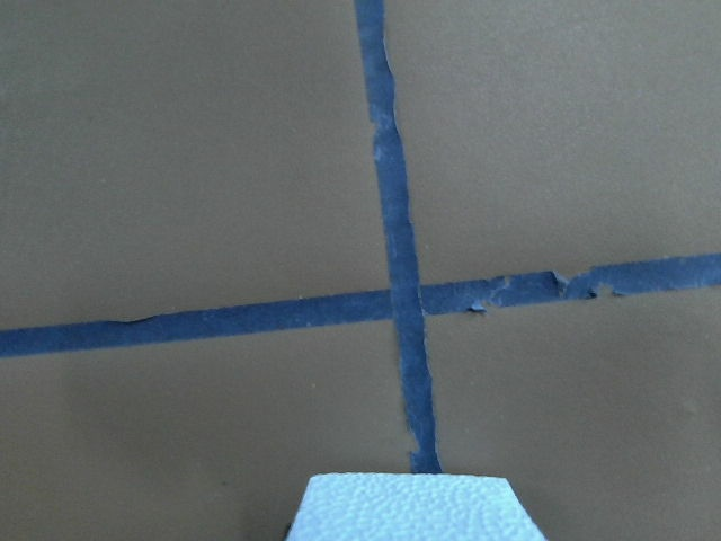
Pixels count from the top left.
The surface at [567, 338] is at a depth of 163 millimetres.
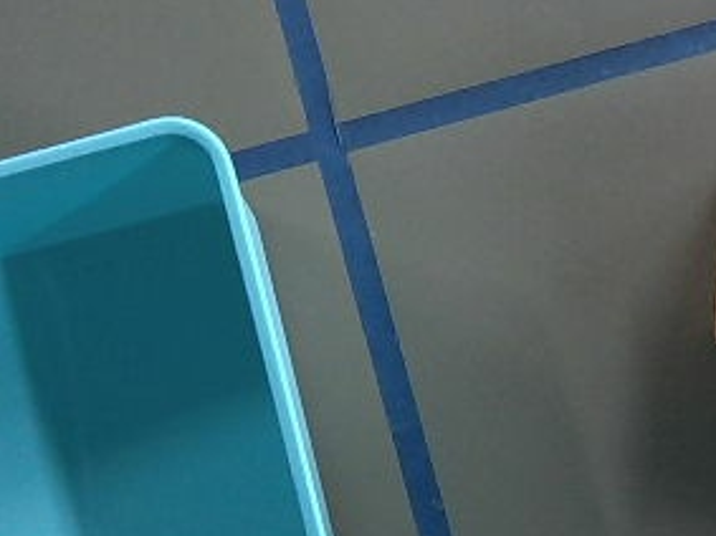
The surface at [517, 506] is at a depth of 375 millimetres.
